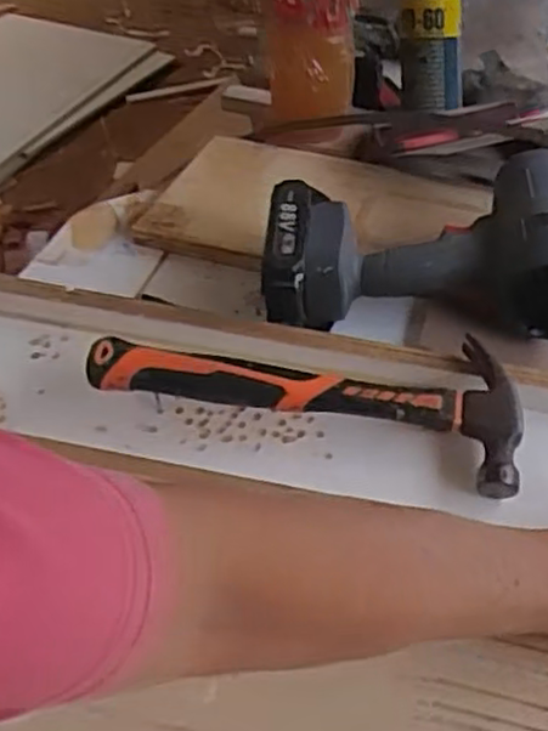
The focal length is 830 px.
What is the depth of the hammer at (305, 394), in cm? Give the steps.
Edges: (94, 340), (515, 456)
Real size parallel to the image plane ≈ 28.1 cm
Size in pixels = √((515 - 94)² + (456 - 340)²) = 437 px
Distance = focal length × real size / size in pixels = 830 × 28.1 / 437 = 53.4 cm
